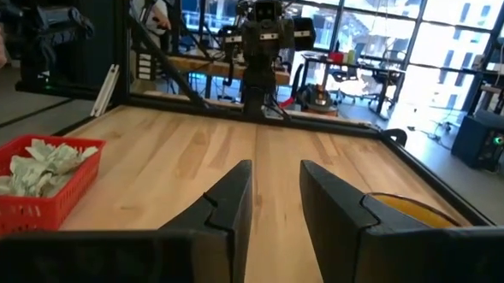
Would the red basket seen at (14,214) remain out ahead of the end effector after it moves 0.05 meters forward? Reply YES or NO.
YES.
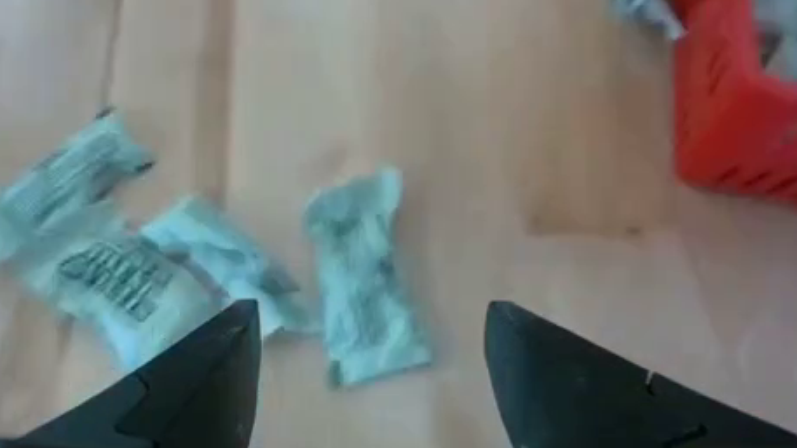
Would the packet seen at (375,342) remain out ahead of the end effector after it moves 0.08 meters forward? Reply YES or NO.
NO.
